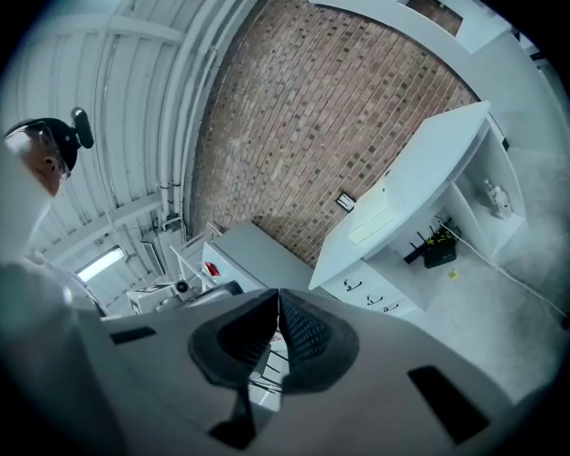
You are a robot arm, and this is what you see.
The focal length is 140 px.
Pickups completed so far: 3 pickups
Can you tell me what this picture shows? It is a tilted fisheye view past a gripper's dark fingertips into a room with a brick wall, white furniture, a pale ribbed ceiling and part of a person at the left edge.
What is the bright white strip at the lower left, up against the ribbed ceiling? A ceiling light
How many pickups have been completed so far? 3 pickups have been completed so far.
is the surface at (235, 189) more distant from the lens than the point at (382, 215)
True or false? True.
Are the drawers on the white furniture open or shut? The drawers are shut.
